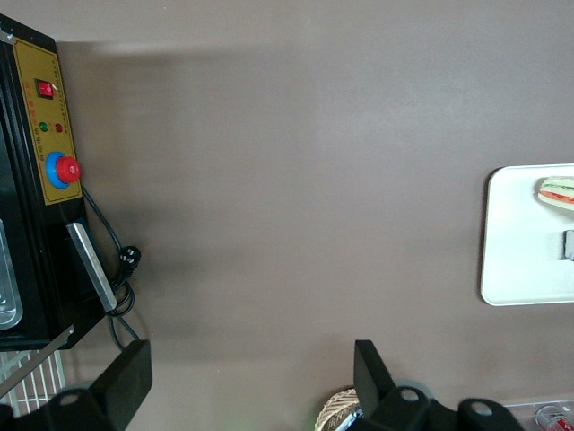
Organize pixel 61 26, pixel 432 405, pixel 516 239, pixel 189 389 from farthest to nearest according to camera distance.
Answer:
pixel 189 389, pixel 516 239, pixel 61 26, pixel 432 405

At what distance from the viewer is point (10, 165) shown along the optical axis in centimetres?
44.1

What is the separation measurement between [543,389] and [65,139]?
991mm

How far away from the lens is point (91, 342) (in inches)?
26.13

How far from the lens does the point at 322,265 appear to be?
2.085 feet

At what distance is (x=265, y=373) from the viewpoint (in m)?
0.678

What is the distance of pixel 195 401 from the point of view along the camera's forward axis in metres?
0.687

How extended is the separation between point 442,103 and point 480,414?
585 mm

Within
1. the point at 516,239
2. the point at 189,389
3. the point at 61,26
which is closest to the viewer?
the point at 61,26

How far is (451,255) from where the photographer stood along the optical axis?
0.635 metres

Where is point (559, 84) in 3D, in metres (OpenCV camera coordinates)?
(0.449, -0.225, 0.577)

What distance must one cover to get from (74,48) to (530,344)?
0.974 meters

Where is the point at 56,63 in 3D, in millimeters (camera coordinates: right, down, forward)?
(-360, -242, 535)

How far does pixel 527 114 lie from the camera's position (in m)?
0.584

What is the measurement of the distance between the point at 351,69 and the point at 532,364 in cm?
66.5

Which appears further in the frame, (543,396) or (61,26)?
(543,396)

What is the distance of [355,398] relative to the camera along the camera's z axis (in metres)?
0.651

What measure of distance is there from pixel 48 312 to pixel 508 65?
79.8cm

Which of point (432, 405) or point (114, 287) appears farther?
point (114, 287)

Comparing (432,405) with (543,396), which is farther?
(543,396)

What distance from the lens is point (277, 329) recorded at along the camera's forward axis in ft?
2.163

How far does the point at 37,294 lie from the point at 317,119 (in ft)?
1.601

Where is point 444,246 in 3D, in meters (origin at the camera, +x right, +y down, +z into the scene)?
(0.282, 0.048, 0.632)
